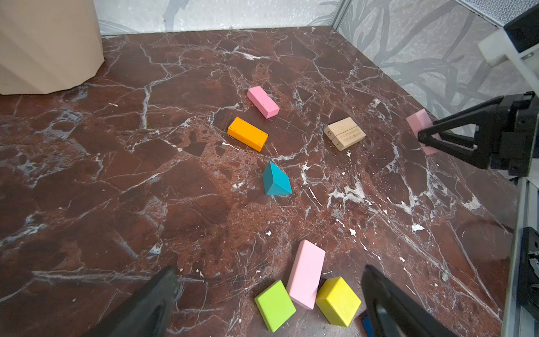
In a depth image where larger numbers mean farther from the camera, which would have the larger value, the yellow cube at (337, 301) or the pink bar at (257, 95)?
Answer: The pink bar
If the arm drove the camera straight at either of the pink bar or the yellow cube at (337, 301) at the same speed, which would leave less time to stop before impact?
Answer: The yellow cube
